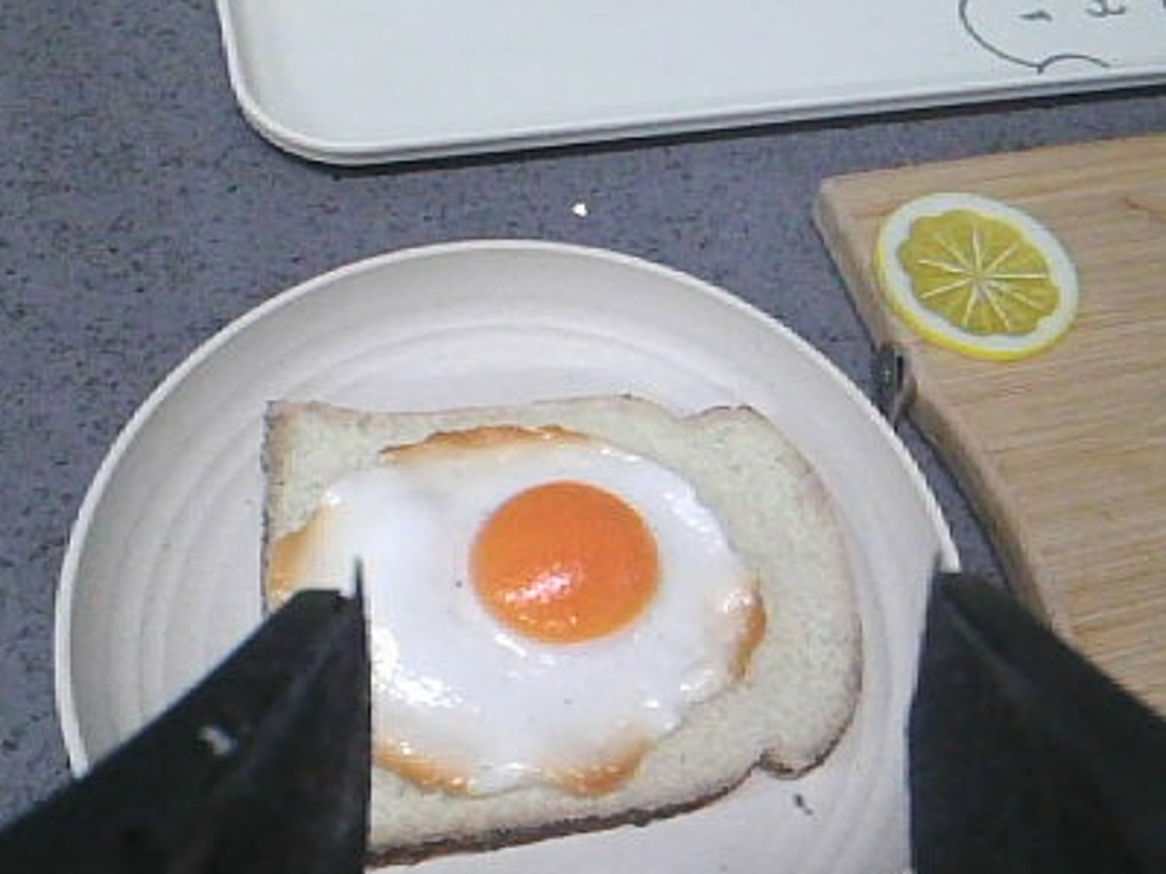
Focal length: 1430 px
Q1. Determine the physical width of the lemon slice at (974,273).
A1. roughly 0.058 metres

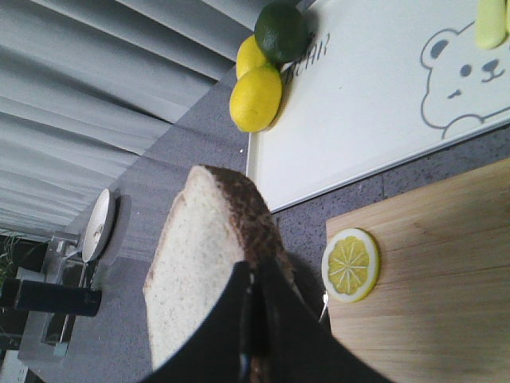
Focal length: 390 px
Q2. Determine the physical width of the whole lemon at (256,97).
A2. roughly 0.061 metres

